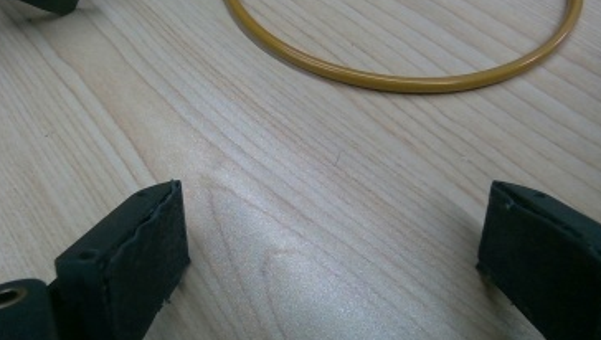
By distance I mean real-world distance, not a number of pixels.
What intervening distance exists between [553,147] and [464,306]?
6.5 centimetres

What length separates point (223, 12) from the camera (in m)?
0.162

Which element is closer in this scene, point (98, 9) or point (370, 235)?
point (370, 235)

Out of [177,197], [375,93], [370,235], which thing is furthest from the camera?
[375,93]

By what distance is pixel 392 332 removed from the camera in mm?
94

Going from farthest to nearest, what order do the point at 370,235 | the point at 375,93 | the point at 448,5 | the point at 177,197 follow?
the point at 448,5, the point at 375,93, the point at 370,235, the point at 177,197

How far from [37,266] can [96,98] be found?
6.5cm

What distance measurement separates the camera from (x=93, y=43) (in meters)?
0.153

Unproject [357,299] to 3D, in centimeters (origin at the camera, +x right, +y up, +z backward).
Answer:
(1.6, -3.6, -9.8)

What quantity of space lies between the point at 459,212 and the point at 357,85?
0.195 ft

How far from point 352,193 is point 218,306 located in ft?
0.171

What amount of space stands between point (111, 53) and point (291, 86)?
0.253 feet

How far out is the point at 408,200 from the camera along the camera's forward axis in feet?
0.370

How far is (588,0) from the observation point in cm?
15.7

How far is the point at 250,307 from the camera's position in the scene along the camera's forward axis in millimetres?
99

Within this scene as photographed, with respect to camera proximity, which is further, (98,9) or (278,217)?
(98,9)

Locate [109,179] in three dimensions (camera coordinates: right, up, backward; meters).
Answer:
(-0.064, -0.003, -0.119)

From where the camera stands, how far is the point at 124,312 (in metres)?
0.063

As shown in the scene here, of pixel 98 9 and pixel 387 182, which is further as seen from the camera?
pixel 98 9

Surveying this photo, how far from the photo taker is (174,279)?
8.2 centimetres

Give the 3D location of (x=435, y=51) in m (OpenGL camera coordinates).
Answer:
(0.055, 0.048, -0.146)

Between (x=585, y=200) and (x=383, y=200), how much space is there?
0.207 ft

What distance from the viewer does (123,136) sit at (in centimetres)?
12.8
